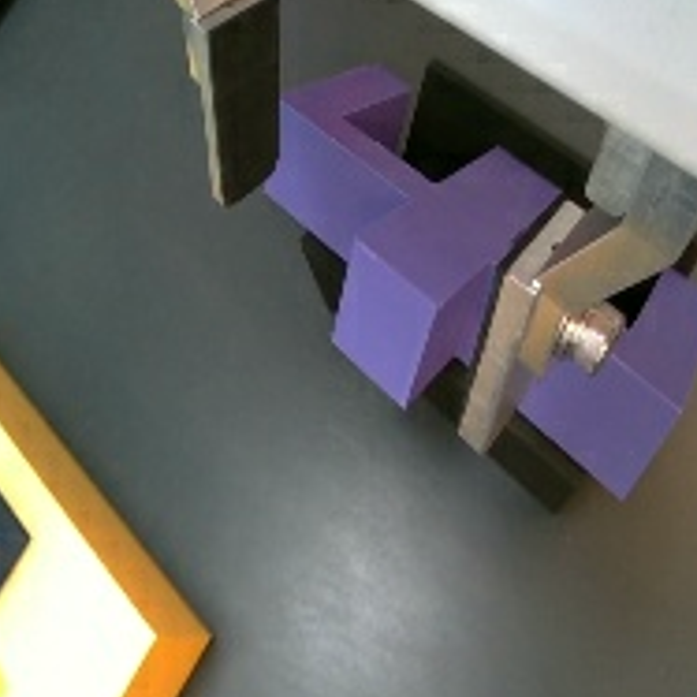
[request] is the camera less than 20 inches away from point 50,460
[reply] yes
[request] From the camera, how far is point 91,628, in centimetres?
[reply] Its depth is about 20.0 centimetres.
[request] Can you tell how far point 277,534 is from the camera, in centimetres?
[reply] Approximately 25.2 centimetres.
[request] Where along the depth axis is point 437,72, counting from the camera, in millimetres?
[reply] It's 253 millimetres away.
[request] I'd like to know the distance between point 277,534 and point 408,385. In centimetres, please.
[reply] About 10.2 centimetres.
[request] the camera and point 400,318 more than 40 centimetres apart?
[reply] no
